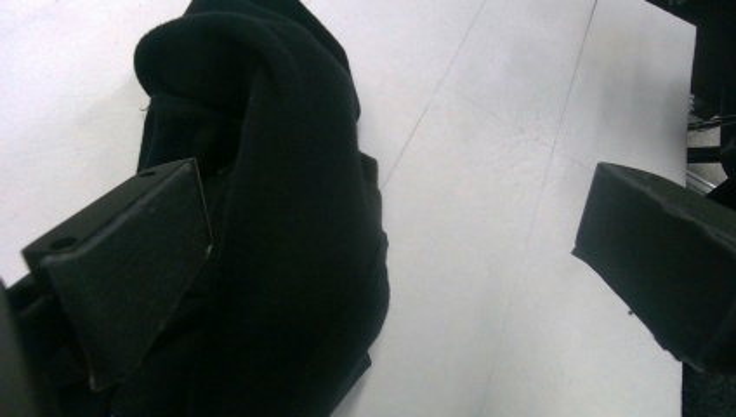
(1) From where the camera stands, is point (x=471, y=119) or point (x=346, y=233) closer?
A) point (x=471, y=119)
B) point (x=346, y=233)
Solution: B) point (x=346, y=233)
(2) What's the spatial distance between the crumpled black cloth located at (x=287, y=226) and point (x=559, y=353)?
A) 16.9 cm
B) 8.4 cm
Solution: A) 16.9 cm
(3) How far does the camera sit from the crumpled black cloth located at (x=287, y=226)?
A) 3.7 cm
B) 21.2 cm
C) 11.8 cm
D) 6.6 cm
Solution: C) 11.8 cm
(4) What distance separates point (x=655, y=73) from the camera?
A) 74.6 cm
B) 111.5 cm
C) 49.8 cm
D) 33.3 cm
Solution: D) 33.3 cm
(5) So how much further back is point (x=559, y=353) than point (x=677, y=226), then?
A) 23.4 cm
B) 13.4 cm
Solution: B) 13.4 cm
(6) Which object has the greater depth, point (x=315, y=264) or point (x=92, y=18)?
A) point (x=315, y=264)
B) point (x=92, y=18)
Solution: B) point (x=92, y=18)
